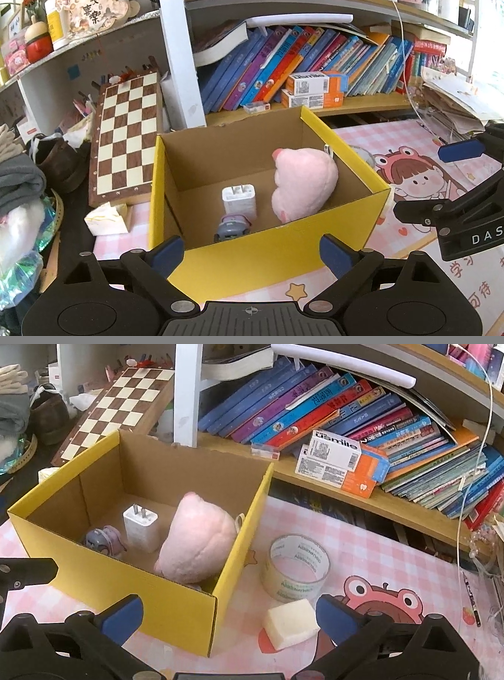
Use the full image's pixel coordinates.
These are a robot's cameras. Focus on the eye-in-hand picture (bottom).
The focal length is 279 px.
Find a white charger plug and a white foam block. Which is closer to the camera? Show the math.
White charger plug: pixel (140, 527), depth ≈ 32.9 cm
White foam block: pixel (289, 623), depth ≈ 27.7 cm
Compare the depths: 27.7 < 32.9
Answer: white foam block
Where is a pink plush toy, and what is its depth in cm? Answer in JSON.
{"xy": [196, 544], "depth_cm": 26.6}
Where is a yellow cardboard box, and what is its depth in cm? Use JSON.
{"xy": [117, 584], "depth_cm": 22.3}
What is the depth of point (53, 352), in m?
0.73
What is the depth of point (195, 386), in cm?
41.1
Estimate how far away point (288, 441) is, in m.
0.49
